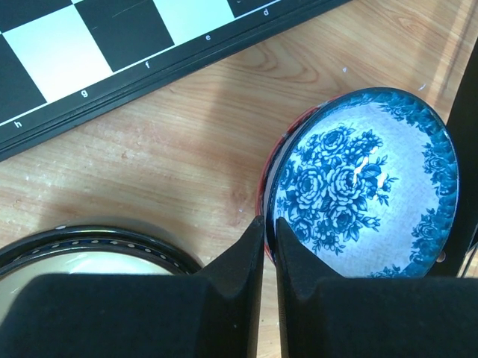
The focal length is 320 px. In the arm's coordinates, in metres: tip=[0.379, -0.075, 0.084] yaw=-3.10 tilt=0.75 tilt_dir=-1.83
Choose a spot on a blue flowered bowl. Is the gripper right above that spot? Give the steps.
Blue flowered bowl: pixel (360, 180)
Where the gripper would land: (241, 192)
Gap right in the image ≈ 0.062 m
Gap up in the image ≈ 0.014 m
Image right, in the arm's axes = (cos(yaw), sin(yaw)) = (cos(-3.10), sin(-3.10)) = (-0.999, -0.042)
Image up, in the arm's axes = (-sin(yaw), cos(yaw)) = (0.042, -0.999)
Move = gap right × image right + gap up × image up = 0.062 × (-0.999, -0.042) + 0.014 × (0.042, -0.999) = (-0.061, -0.017) m
New position = tip + move = (0.379, -0.075) + (-0.061, -0.017) = (0.318, -0.092) m
Length of the move = √((-0.061)² + (-0.017)²) = 0.063 m
Lined up (within 0.02 m)? 0.063 ≥ 0.02, so no
